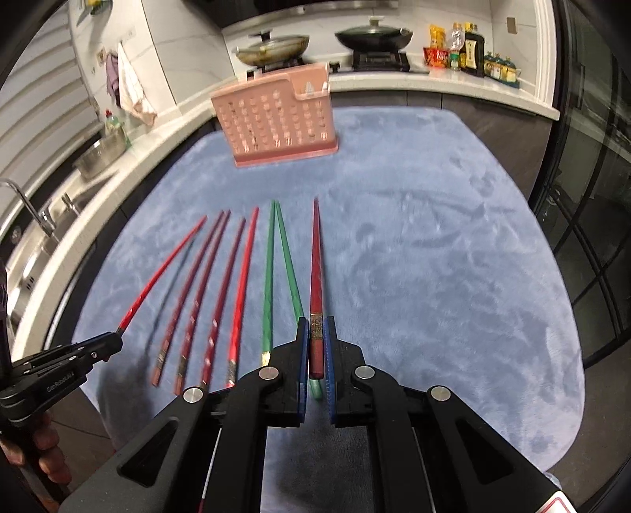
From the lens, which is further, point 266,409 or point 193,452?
point 266,409

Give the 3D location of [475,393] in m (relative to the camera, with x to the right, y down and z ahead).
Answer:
(0.119, 0.096, 0.137)

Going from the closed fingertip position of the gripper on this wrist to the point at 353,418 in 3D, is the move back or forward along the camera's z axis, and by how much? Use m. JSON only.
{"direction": "back", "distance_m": 0.064}

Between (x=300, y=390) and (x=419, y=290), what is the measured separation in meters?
0.16

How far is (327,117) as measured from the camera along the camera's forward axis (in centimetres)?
32.4

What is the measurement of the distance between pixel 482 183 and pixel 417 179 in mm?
102

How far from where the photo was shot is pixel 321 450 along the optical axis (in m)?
0.14

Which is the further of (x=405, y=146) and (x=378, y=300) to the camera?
(x=405, y=146)

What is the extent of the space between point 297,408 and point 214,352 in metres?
0.16

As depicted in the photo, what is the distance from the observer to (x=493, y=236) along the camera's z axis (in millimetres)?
218

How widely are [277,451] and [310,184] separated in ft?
1.01

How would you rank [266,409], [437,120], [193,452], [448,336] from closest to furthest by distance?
[193,452] → [266,409] → [448,336] → [437,120]

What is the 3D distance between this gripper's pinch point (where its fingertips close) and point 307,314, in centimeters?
7.9

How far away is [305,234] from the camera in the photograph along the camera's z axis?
0.27m

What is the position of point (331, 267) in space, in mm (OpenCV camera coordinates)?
(14, 2, 233)

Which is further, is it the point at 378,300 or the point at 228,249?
the point at 228,249

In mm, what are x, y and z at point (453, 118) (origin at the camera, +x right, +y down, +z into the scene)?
(310, -333, 419)

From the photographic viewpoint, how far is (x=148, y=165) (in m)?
0.48

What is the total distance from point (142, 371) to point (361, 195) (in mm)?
329

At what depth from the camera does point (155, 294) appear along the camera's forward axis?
0.839 feet

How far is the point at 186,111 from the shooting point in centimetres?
71.7

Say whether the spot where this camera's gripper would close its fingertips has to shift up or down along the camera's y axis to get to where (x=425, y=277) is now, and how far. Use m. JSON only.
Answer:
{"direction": "up", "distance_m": 0.025}

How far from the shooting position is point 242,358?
0.19 m

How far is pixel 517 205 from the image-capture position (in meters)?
0.24

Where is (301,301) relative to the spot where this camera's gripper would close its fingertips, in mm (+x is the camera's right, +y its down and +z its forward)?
(-15, -4, 88)

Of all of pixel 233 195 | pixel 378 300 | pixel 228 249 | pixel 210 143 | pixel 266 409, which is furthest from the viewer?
pixel 210 143

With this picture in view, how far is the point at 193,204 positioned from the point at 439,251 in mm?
363
